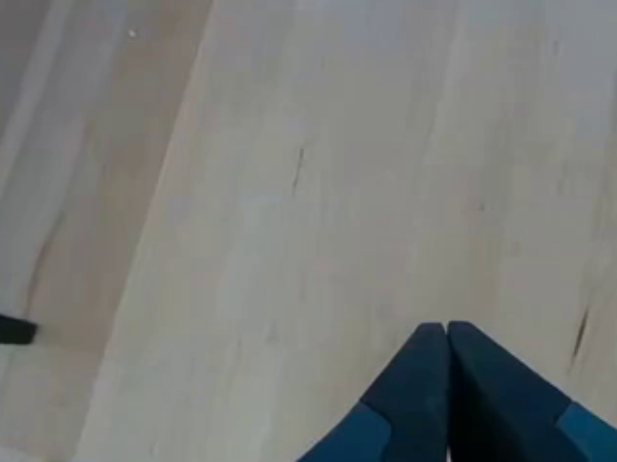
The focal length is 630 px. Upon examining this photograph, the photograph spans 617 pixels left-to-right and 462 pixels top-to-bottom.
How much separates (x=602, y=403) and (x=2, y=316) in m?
0.32

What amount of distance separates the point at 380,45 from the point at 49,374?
253mm

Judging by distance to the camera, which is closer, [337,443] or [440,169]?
[337,443]

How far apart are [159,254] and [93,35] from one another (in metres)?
0.14

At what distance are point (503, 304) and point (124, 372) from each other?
20.1cm

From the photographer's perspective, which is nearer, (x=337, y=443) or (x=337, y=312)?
(x=337, y=443)

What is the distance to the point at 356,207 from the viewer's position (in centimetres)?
33.9

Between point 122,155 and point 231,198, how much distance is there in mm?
67

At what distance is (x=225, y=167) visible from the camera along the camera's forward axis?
0.35 meters

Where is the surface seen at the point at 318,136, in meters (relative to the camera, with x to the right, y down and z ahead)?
(0.006, -0.052, 0.350)

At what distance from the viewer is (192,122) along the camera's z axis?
36.2cm

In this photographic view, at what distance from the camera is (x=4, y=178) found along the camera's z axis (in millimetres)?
370

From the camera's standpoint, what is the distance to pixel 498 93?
1.119 ft

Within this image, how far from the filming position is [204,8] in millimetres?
376

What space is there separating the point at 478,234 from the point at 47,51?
0.885 feet

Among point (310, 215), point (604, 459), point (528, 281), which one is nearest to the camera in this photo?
point (604, 459)

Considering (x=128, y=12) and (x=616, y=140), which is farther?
(x=128, y=12)

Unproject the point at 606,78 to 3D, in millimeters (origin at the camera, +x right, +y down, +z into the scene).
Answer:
(167, -86, 334)

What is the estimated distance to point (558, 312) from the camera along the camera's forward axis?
313 millimetres

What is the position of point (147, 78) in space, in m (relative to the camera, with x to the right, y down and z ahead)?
(-0.090, -0.087, 0.371)

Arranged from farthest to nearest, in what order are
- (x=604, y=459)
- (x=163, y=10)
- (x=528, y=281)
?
(x=163, y=10)
(x=528, y=281)
(x=604, y=459)

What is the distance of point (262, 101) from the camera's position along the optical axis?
0.36 metres

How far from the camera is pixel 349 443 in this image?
64 millimetres
